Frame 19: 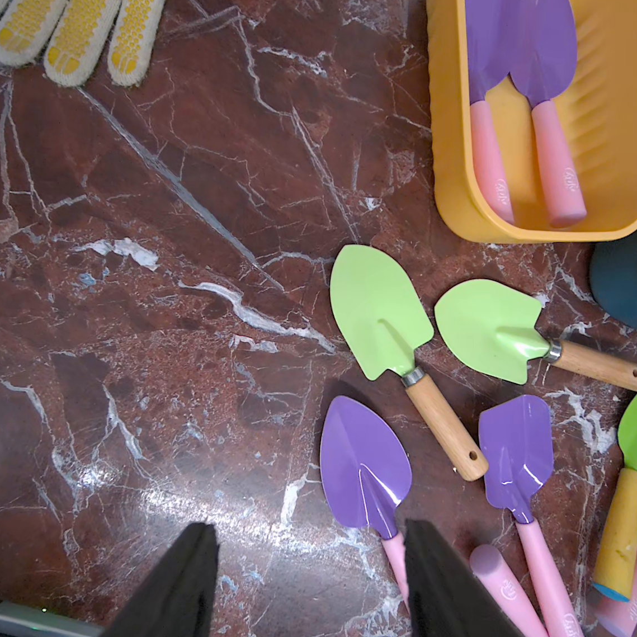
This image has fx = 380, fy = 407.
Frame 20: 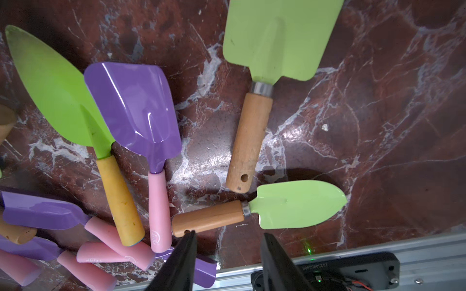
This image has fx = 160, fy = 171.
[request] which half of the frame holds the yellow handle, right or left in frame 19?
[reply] right
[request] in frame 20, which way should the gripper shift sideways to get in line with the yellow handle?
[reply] left
